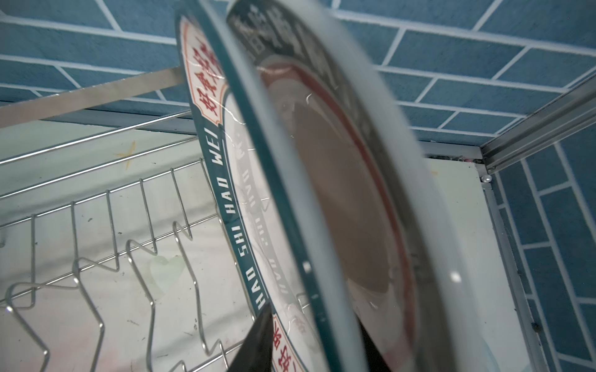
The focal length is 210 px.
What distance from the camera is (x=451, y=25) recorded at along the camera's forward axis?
0.182 metres

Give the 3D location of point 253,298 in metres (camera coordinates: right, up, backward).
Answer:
(-0.044, -0.086, -0.185)

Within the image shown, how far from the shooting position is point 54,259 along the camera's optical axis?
202mm

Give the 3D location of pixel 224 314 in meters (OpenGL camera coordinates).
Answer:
(-0.077, -0.110, -0.205)

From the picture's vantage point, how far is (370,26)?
183 mm

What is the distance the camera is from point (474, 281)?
24.9 cm

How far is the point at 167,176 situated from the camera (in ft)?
0.793

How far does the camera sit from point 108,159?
0.788 feet

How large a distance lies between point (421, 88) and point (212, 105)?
235 millimetres

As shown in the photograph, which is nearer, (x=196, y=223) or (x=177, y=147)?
(x=196, y=223)

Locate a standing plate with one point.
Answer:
[361,180]

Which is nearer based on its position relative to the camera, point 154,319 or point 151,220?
point 154,319

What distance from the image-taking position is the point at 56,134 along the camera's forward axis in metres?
0.243

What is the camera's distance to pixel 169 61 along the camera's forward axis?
0.216m

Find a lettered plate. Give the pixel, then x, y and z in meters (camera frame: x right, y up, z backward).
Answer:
(223, 180), at (-0.066, 0.011, -0.172)

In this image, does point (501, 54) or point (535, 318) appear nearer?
point (501, 54)

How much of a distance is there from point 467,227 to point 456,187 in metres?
0.051

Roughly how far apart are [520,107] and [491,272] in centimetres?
20.0
